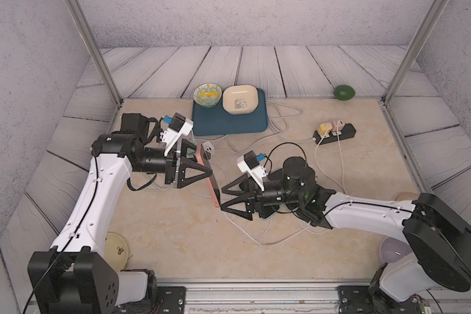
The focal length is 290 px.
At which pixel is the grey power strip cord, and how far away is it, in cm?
(298, 112), 118.7 cm
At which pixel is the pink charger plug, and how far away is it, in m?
(339, 124), 1.049 m
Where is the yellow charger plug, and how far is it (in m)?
(323, 129), 1.048 m
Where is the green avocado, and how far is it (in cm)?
(342, 92), 121.0 cm
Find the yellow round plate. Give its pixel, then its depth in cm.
(115, 250), 82.7 cm
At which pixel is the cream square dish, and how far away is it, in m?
(236, 99), 1.193 m
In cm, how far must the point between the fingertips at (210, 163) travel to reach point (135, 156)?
17.6
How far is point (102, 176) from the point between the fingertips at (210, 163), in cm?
24.3
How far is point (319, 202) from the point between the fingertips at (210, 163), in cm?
26.3
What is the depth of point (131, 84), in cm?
121.2
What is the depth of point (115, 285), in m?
0.459
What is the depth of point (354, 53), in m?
1.108
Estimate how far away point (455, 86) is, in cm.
89.1
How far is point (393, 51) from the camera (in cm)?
109.3
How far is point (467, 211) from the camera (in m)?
0.853
